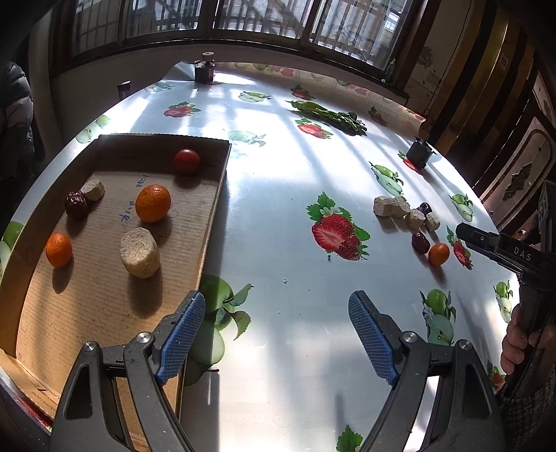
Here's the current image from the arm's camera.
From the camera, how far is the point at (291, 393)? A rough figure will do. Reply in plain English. Close to 12 centimetres.
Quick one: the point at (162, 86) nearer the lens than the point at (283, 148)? no
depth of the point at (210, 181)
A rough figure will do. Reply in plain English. Roughly 23 centimetres from the viewpoint.
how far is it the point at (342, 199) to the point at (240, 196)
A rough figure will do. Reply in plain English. Somewhere around 13 centimetres.
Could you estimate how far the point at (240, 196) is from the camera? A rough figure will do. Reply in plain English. 23 centimetres from the camera.
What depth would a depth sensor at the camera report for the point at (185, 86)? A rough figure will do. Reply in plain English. I'd estimate 44 centimetres.
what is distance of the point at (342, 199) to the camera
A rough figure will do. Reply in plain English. It's 26 centimetres away.
